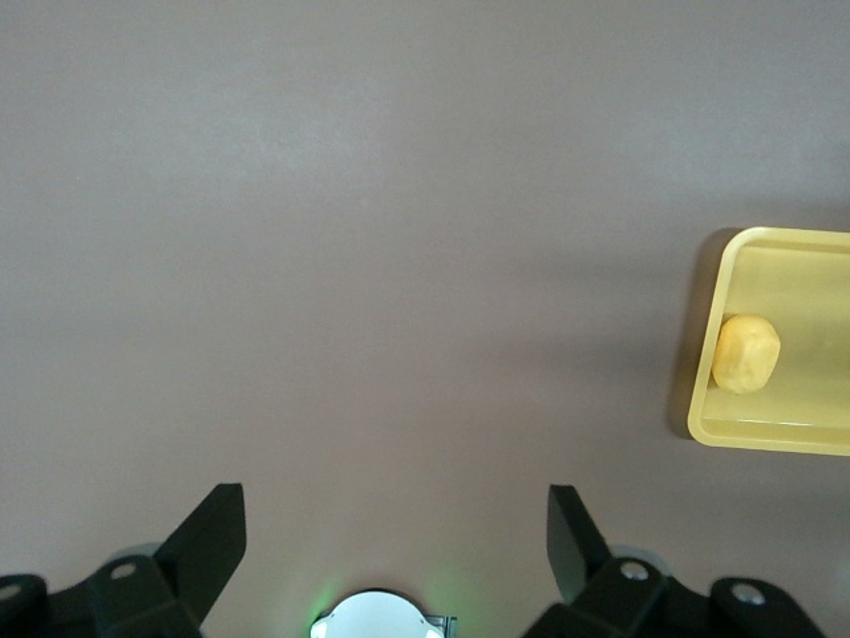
I'd like the real length of the potato, please.
That's around 85 millimeters.

Tell me the distance from the viewpoint to the potato.
It's about 544 millimeters away.

